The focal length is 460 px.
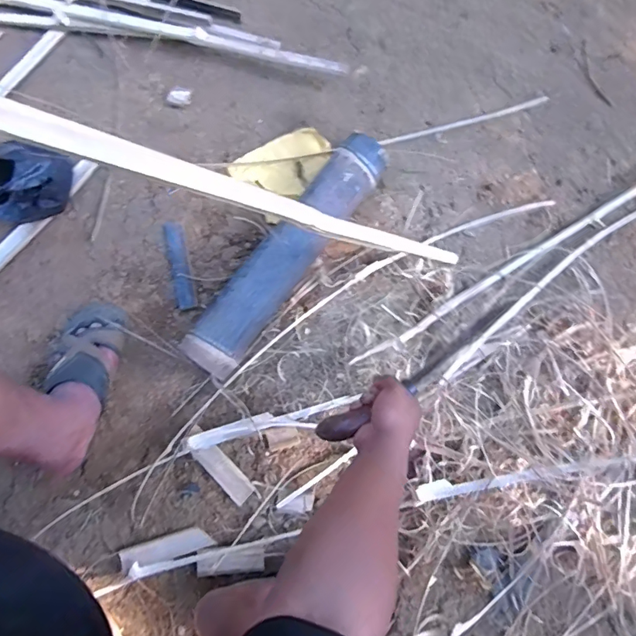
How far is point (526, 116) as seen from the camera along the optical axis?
0.891m

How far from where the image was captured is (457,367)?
75.0 centimetres

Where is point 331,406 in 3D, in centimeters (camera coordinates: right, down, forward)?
(2.2, 14.5, 75.0)

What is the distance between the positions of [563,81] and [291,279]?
0.696 m

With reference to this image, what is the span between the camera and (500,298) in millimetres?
792

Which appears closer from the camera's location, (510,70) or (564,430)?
(564,430)

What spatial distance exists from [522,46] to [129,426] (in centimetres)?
105.3

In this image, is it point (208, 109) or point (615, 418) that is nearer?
point (615, 418)

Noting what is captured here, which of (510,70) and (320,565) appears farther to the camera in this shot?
(510,70)

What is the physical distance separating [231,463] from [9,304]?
0.497 m

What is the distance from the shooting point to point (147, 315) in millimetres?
796

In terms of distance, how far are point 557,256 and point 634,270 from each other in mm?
142

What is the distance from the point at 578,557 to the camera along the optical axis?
2.274 feet

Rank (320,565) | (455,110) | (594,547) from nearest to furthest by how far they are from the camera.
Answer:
1. (320,565)
2. (594,547)
3. (455,110)

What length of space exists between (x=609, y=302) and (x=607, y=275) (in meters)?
0.052

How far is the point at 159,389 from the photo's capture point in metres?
0.773

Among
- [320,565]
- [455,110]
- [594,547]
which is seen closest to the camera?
[320,565]

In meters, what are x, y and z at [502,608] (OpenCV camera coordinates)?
(0.271, 0.428, 0.675)

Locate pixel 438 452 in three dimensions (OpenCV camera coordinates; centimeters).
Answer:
(18.9, 21.1, 71.8)

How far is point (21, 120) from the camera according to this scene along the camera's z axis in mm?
318

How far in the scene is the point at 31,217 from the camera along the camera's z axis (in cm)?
79.3

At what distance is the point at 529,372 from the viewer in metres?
0.749

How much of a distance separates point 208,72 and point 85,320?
56.8 cm
